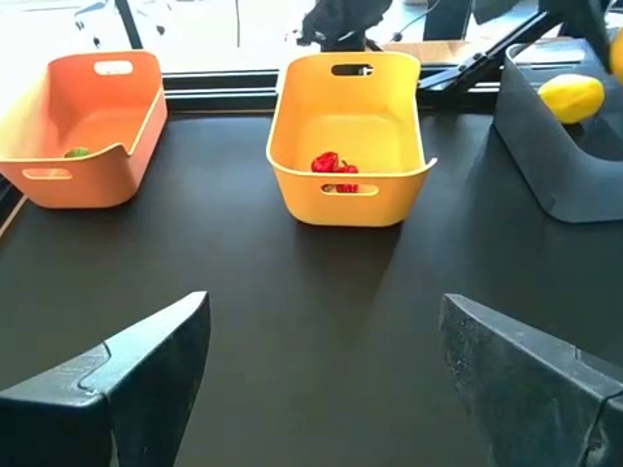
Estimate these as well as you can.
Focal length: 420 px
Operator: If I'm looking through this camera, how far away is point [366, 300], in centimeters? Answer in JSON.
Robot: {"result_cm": 35.0}
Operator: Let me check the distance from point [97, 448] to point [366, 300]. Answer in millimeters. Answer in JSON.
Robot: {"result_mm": 304}
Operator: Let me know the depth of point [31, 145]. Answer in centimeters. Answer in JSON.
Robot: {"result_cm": 44.9}
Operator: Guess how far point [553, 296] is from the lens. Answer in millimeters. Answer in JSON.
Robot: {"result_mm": 347}
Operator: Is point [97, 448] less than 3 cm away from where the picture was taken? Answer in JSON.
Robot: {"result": false}
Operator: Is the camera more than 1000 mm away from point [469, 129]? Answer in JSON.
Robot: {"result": false}
